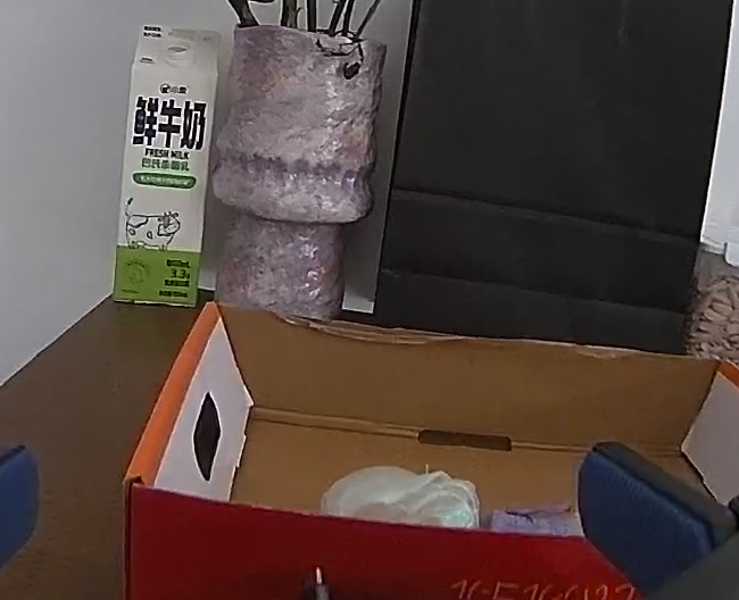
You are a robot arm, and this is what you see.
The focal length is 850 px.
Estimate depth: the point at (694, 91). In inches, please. 24 in
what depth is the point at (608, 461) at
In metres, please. 0.13 m
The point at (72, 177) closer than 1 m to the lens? Yes
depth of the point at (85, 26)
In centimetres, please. 74 cm
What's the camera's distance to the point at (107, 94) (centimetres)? 75 cm
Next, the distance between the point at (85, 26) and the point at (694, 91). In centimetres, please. 54 cm
